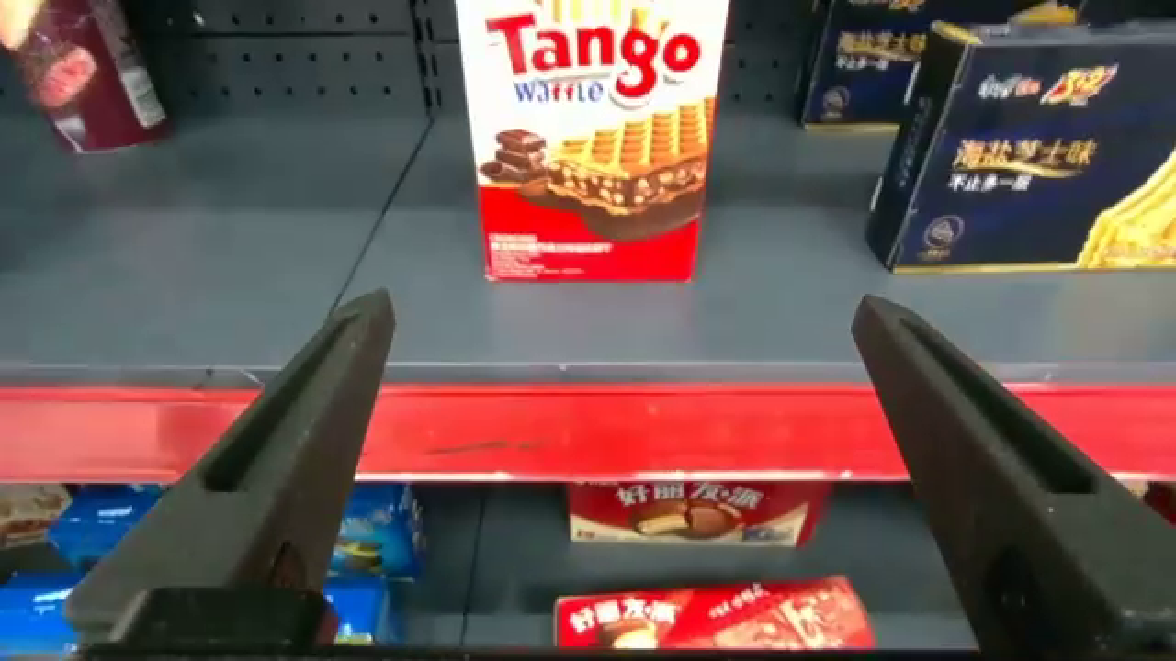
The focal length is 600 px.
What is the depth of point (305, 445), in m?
0.081
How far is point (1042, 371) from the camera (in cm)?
23.2
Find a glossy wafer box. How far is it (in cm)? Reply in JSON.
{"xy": [592, 136], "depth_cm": 23.7}
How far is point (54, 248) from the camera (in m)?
0.312
